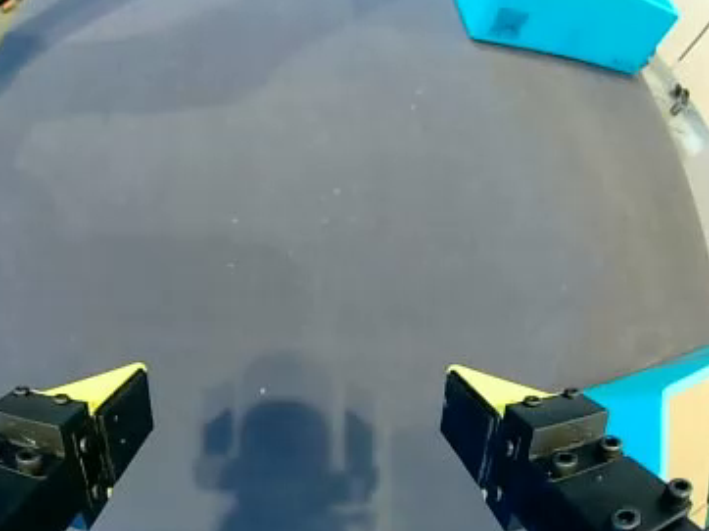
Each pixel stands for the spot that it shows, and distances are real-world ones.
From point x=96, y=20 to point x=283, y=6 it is 0.244 metres.
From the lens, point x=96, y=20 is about 0.377 metres away.
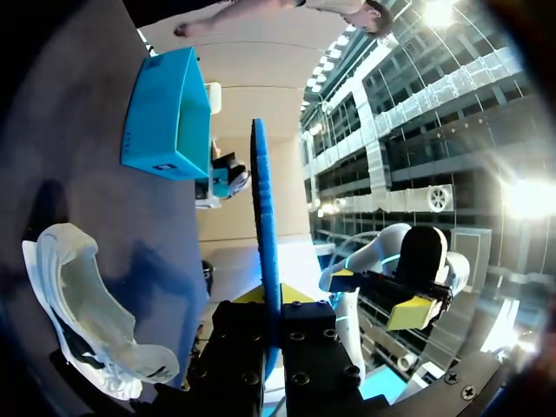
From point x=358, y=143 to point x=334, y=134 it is 1.369 metres.
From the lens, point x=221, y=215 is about 2.329 metres away.
